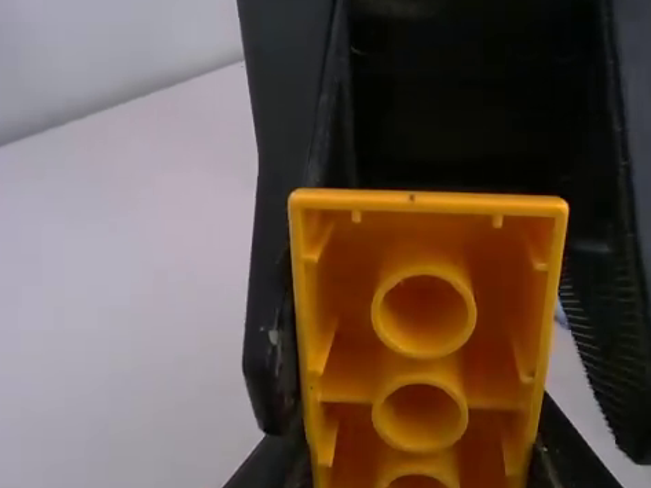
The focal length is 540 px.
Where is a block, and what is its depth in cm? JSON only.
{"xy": [423, 263], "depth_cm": 6.7}
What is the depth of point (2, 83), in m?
0.451
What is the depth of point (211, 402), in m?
0.355
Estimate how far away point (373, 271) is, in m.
0.071
